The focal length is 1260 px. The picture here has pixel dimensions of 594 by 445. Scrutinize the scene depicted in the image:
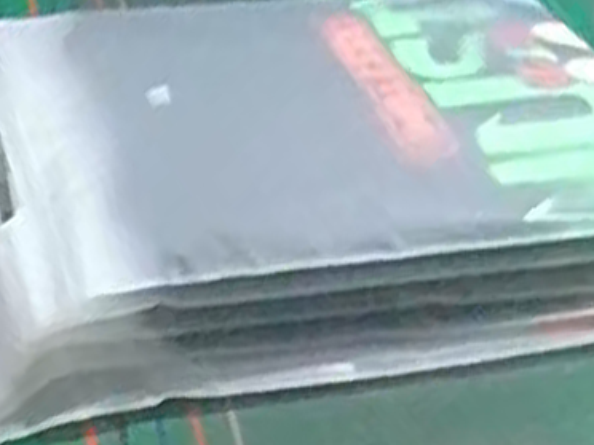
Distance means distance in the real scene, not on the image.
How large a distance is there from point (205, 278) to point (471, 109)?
0.617 feet

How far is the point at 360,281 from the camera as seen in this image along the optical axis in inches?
22.36

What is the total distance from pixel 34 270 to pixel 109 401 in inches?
2.66

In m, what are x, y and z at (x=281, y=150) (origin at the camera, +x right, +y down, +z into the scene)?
(-0.007, -0.034, 0.600)

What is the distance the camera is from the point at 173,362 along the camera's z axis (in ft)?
1.827

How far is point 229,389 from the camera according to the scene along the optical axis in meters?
0.570

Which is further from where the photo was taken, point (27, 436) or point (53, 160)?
point (53, 160)

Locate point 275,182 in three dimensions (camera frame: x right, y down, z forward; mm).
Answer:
(-10, -18, 577)

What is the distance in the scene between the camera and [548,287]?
0.616m

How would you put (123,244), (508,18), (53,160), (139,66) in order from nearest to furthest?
1. (123,244)
2. (53,160)
3. (139,66)
4. (508,18)

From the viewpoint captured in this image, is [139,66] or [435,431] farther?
[139,66]

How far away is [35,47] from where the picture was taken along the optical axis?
0.697 m

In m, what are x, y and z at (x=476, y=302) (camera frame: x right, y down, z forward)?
(0.082, 0.037, 0.598)

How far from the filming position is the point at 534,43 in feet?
2.378

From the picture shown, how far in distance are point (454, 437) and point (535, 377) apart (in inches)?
2.21

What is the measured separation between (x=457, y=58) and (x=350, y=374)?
0.671 ft

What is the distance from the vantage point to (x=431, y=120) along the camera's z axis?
2.083 ft

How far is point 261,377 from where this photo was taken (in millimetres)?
574

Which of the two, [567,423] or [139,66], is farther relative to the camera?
[139,66]

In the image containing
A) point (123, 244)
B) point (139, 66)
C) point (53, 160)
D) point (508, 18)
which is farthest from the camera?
point (508, 18)

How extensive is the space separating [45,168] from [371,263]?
0.162m

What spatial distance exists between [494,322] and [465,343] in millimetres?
17

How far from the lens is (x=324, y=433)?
0.559 metres
